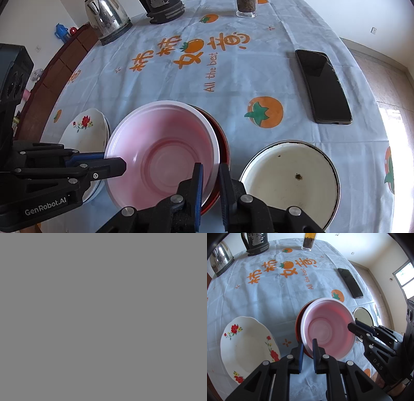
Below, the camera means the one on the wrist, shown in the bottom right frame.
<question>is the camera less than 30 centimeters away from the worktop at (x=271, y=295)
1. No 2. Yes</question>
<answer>2</answer>
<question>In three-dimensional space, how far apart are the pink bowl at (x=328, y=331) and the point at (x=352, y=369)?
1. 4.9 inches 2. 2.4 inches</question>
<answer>1</answer>
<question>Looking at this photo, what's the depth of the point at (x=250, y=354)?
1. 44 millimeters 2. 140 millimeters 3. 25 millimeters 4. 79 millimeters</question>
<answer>2</answer>
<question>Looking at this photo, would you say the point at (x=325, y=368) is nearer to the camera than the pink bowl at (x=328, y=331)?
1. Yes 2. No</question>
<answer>1</answer>
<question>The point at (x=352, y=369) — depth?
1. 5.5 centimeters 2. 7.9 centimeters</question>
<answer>1</answer>
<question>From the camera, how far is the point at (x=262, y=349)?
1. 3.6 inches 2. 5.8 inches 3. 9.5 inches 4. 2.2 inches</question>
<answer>2</answer>
